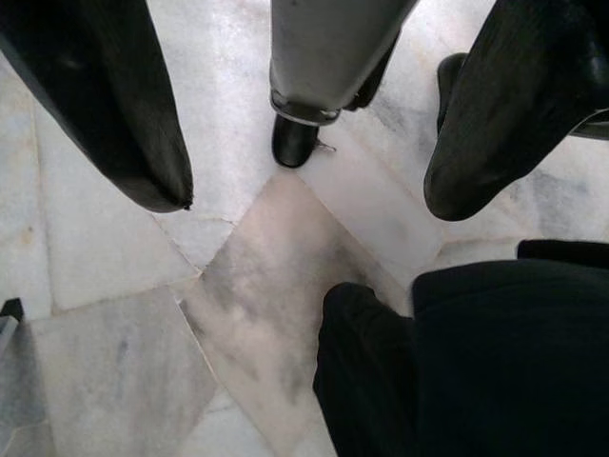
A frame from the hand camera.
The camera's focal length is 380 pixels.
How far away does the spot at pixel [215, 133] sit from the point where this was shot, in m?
Approximately 0.611 meters.
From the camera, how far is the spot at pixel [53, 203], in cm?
The depth is 60.0 centimeters.
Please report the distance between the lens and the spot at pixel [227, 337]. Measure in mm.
Estimated at 631 millimeters.
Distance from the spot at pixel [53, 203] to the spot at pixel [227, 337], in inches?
Close to 13.8 inches.
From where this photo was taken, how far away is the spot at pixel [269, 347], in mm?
Approximately 638 millimeters.
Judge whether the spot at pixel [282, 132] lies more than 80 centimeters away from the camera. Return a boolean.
false
